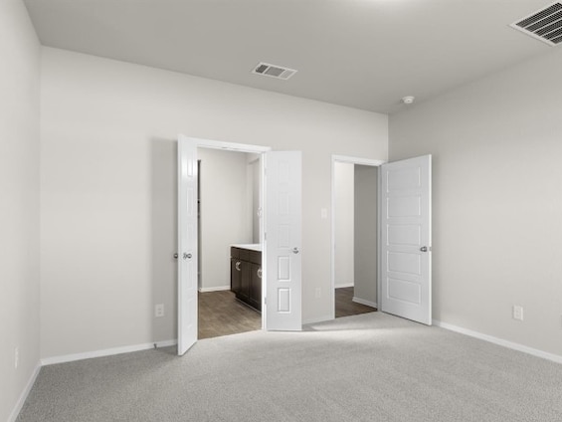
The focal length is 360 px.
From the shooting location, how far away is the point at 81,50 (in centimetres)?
333

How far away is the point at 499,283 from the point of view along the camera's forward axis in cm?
370

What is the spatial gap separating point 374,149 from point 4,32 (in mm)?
4201

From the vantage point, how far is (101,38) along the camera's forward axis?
311 centimetres

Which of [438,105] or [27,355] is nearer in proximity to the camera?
[27,355]

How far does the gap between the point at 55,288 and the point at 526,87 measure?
16.0ft

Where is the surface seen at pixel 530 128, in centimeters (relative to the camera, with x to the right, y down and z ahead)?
(247, -81, 346)

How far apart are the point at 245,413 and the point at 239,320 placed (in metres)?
2.21

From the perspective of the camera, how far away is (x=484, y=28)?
9.44ft

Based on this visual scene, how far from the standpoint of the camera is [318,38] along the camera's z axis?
3081 millimetres

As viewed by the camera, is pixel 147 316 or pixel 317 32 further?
pixel 147 316

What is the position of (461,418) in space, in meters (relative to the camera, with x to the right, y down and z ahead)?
(1.16, 1.33, 2.26)

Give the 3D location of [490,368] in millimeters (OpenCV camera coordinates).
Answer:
(1818, 1365, 3036)

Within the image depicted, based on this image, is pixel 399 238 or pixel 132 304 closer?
pixel 132 304

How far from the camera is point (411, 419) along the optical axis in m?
2.26

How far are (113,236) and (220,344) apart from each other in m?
1.51

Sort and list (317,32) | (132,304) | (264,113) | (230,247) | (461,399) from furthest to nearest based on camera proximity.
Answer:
1. (230,247)
2. (264,113)
3. (132,304)
4. (317,32)
5. (461,399)

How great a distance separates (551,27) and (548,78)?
625 millimetres

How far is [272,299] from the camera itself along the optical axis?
13.7ft

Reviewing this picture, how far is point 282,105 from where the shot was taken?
4438mm

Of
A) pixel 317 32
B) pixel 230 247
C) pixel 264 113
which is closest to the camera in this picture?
pixel 317 32

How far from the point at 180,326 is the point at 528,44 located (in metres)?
4.09

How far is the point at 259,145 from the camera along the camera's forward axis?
426 centimetres
